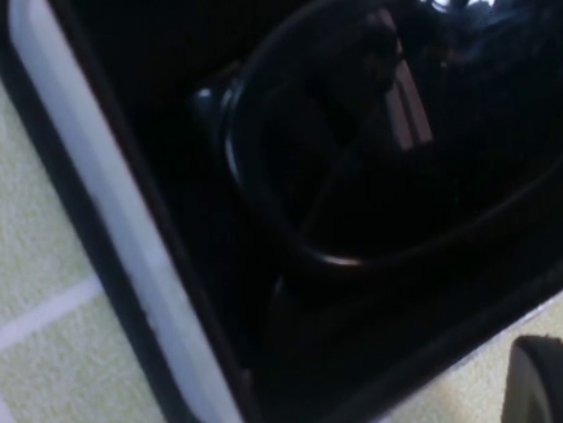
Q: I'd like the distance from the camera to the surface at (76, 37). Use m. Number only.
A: 0.087
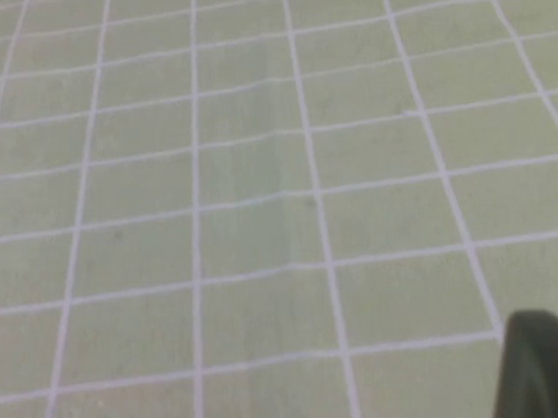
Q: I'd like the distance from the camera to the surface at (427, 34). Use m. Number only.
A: 0.426
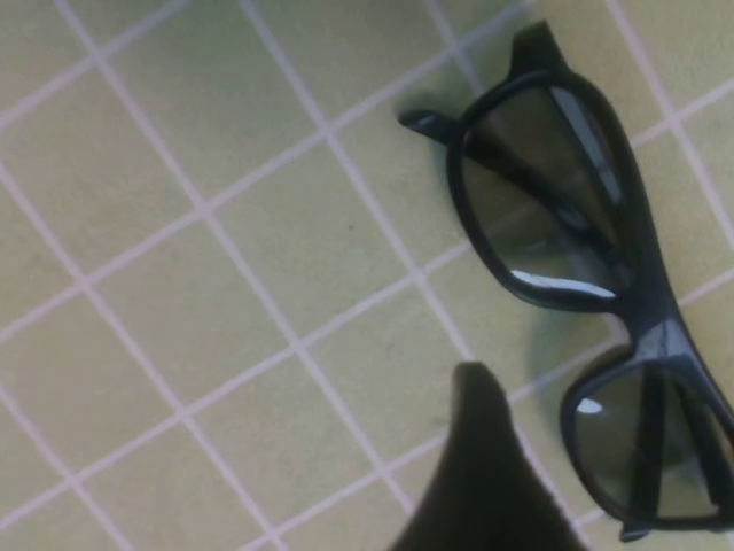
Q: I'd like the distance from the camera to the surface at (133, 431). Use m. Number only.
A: 0.212
